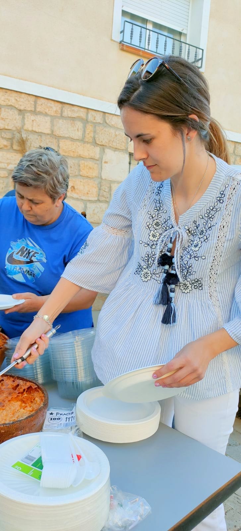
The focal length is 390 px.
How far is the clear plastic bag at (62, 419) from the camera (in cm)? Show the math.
Edge pixels: (42, 430), (80, 430)
Actual span ≈ 10.2 cm
Span in pixels = 80 - 42 = 38 px
Distance from the camera = focal length × actual span / span in pixels = 390 × 10.2 / 38 = 104.7 cm
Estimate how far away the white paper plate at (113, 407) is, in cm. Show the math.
Edge pixels: (79, 396), (159, 420)
Actual span ≈ 23.2 cm
Span in pixels = √((159 - 79)² + (420 - 396)²) = 84 px
Distance from the camera = focal length × actual span / span in pixels = 390 × 23.2 / 84 = 107.7 cm
